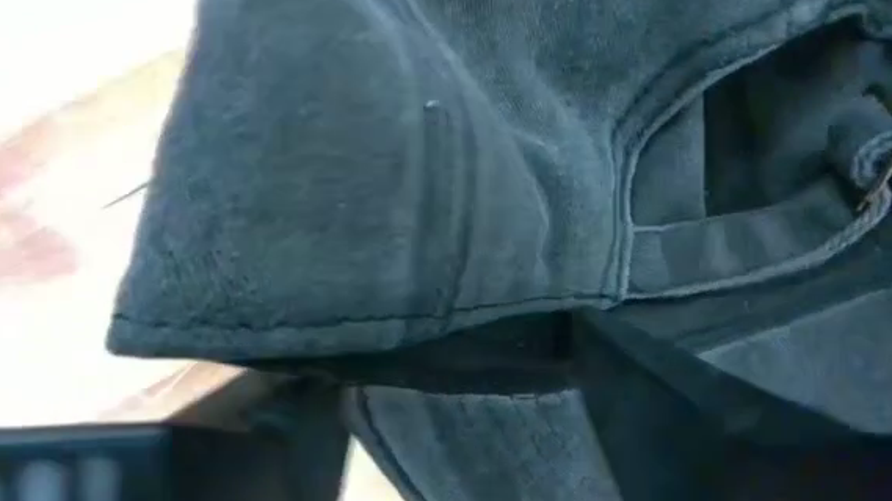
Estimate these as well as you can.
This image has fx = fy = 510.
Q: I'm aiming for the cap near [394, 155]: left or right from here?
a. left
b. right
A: a. left
